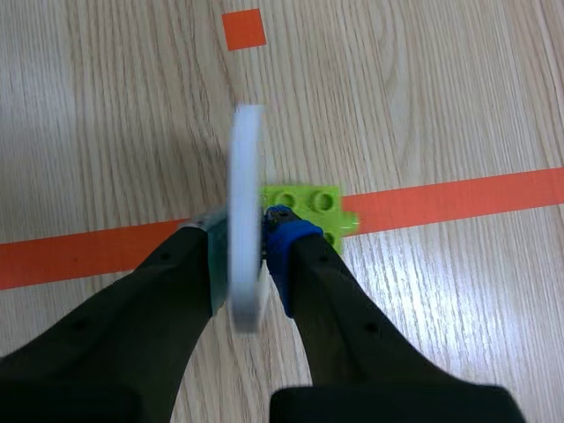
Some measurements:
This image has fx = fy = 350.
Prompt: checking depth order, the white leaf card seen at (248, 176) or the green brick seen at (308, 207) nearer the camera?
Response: That's the white leaf card.

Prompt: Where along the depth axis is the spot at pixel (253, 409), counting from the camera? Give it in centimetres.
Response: I'd estimate 16.0 cm.

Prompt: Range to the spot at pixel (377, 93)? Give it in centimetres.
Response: Looks like 18.1 cm.

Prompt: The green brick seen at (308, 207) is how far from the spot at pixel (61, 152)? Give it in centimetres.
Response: approx 11.7 cm

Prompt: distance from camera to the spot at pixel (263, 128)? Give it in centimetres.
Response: It's roughly 17.1 cm from the lens.

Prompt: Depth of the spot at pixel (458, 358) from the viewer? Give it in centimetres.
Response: The camera is 17.5 cm from the spot at pixel (458, 358).

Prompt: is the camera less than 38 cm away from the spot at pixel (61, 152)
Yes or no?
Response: yes

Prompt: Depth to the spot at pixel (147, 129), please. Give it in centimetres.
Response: 16.4 cm or so.

